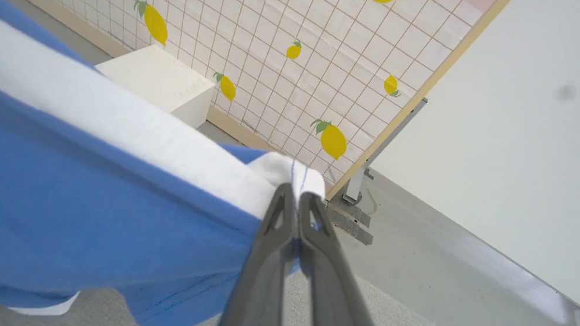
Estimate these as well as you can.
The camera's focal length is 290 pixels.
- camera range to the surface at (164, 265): 127 millimetres.
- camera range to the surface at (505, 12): 636 millimetres.
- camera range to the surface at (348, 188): 895 millimetres.
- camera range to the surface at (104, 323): 214 millimetres.
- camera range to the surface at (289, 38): 676 millimetres.
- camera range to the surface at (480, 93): 746 millimetres.
